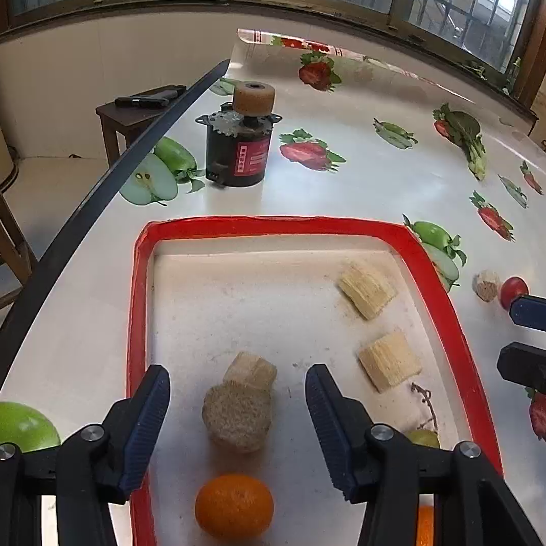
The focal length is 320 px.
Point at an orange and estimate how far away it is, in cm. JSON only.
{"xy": [233, 505], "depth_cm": 11.1}
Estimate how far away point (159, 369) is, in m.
0.113
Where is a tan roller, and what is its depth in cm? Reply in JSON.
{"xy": [253, 99], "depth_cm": 21.6}
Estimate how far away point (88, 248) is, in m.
0.195
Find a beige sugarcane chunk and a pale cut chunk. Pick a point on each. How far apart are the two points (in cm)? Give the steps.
Beige sugarcane chunk: pixel (251, 369), depth ≈ 15.2 cm
Pale cut chunk: pixel (387, 360), depth ≈ 16.1 cm
Difference in the image plane ≈ 7.8 cm
Depth difference = 16.1 − 15.2 = 0.9 cm
Distance = √(difference in the image plane² + depth difference²) = √(7.8² + 0.9²) = 7.9 cm
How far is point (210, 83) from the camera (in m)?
0.397
